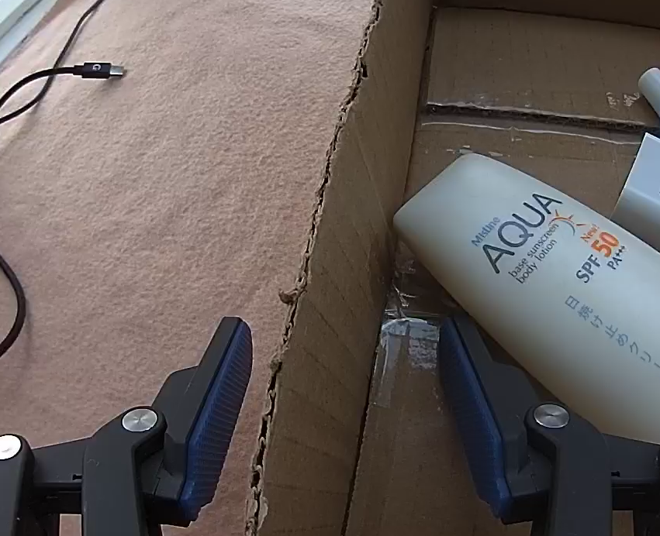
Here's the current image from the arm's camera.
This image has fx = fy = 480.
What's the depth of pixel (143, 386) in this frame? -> 14.5 cm
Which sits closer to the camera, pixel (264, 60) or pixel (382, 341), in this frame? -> Pixel (382, 341)
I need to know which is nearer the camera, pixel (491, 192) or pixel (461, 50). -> Pixel (491, 192)
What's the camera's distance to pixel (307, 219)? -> 16.5 cm
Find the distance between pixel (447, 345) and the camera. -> 11.4 cm
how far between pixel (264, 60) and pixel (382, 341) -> 15.3 cm
